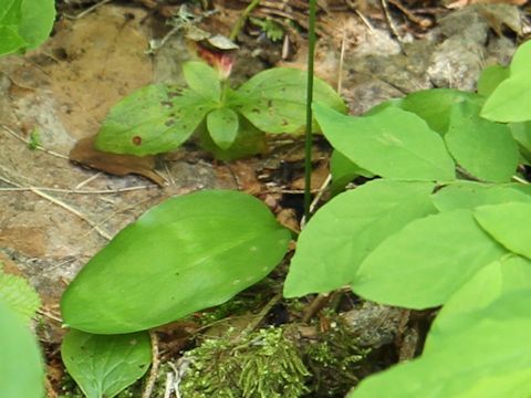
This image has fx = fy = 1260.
What is the longest measurement of the small green seedling at pixel (x=210, y=113)? Reply in plain English.
Answer: Roughly 5.0 inches at its longest.
Tell which is farther away: the broad green oval leaf at pixel (x=176, y=263) or the curled dry leaf at pixel (x=114, y=161). Reply in plain English.
Answer: The farther one is the curled dry leaf.
So how long's the curled dry leaf at pixel (x=114, y=161)? Reply in plain English.
Answer: It measures roughly 2.1 inches.
